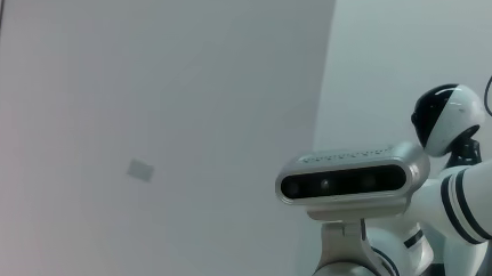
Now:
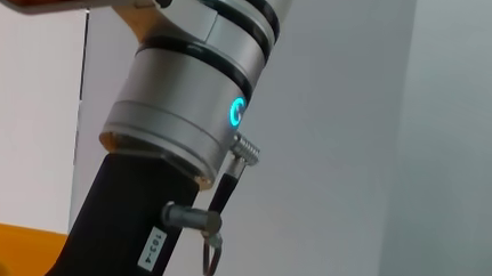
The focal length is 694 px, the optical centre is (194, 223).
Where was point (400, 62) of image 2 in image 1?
[308, 137]
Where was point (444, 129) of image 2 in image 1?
hidden
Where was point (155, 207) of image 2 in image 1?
moved
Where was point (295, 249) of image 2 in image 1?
out of view
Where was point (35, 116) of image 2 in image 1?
out of view
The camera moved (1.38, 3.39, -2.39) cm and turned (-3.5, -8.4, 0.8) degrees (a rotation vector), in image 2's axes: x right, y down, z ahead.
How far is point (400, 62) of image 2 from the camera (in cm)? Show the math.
Match in image 1: (308, 137)
Lens distortion: small
Without the rotation = (308, 137) rotated by (3.5, 8.4, -0.8) degrees = (416, 87)
Shift in y = 87 - 62 = 25 px
Pixels from centre = 87 - 223 = -136 px
Depth = (focal length * move down - pixels from centre * move ahead) / shift = (694 * 3.39 - (-136) * (-2.39)) / 25 = (2352.66 - 325.04) / 25 = 2027.62 / 25 = 81.1 cm
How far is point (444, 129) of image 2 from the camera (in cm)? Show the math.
Match in image 1: hidden, so can't triangulate
Depth by eye: about 260.7 cm
